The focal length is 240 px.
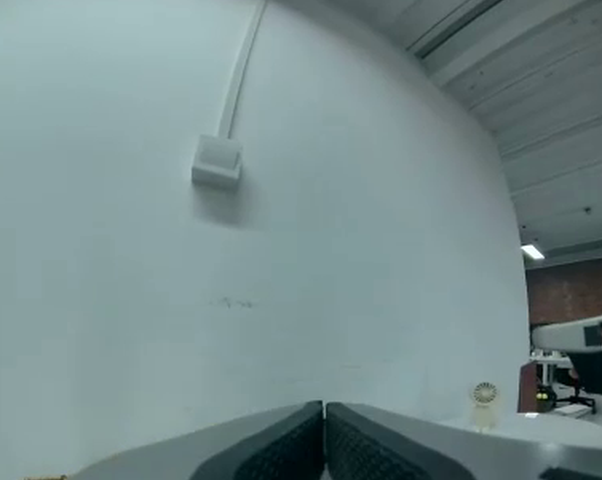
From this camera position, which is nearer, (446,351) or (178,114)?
(178,114)

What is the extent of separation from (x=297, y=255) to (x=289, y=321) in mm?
141

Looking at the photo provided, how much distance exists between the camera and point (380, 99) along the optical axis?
0.881m

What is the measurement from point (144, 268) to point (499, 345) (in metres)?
1.435

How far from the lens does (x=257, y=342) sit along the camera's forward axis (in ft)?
1.402

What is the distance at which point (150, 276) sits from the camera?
38.1cm

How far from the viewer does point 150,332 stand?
353 mm

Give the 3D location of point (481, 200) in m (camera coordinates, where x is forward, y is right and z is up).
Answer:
(1.144, 0.986, 0.255)

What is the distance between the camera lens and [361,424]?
7.3cm

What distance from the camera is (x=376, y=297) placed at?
590mm

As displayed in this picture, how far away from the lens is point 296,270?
0.510m

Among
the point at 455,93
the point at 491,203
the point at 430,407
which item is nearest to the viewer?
the point at 430,407

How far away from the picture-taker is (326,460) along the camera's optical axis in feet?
0.276

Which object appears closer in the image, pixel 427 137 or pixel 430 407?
pixel 430 407

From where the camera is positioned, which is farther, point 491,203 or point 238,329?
point 491,203

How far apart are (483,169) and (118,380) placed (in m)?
1.880

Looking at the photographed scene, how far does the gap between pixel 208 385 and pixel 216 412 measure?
53 millimetres

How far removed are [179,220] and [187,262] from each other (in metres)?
0.080

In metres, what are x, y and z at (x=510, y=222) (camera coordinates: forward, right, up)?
(1.362, 1.450, 0.179)

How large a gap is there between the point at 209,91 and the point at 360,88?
560mm

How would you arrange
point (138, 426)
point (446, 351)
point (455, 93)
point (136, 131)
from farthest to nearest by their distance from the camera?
point (455, 93) → point (446, 351) → point (136, 131) → point (138, 426)

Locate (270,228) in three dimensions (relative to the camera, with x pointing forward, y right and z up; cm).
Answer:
(51.1, -6.4, 2.4)

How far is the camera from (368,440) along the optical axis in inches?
2.53
